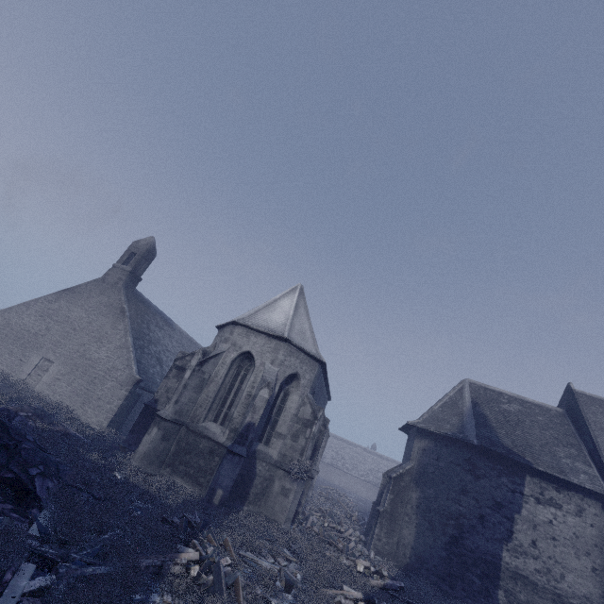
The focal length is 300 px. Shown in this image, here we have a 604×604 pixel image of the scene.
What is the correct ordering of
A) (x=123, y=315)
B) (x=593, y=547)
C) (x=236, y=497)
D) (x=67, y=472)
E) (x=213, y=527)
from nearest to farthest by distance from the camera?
(x=67, y=472)
(x=213, y=527)
(x=236, y=497)
(x=593, y=547)
(x=123, y=315)

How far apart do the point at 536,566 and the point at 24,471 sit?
20103 mm

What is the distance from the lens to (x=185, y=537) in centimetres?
785

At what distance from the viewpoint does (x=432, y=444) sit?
17.7 meters

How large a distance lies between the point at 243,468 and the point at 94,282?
709 inches

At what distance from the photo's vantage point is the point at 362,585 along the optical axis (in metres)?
10.5

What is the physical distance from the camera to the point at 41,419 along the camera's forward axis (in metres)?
12.0

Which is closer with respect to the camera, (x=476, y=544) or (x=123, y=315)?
(x=476, y=544)

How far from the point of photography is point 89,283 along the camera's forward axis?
2225 centimetres

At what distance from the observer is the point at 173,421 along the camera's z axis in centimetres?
1284

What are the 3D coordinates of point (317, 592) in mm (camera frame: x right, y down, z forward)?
(424, 7905, 8227)

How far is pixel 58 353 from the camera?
19781 mm

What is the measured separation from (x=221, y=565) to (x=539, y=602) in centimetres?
1568

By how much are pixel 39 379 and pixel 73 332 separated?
3.35m

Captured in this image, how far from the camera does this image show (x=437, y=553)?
14750 mm

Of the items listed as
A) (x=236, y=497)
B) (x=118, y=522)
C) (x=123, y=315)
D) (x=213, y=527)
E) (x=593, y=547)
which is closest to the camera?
(x=118, y=522)

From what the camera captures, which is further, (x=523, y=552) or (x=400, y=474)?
(x=400, y=474)

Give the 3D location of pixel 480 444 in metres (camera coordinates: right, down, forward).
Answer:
(9.34, 7.42, 15.77)

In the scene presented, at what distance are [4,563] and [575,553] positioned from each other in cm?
2079

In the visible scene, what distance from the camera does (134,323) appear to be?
2155 centimetres

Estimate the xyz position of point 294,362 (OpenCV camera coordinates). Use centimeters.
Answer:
(-35, 304, 1507)

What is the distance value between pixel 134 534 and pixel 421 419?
16.7 metres

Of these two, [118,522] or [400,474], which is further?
[400,474]
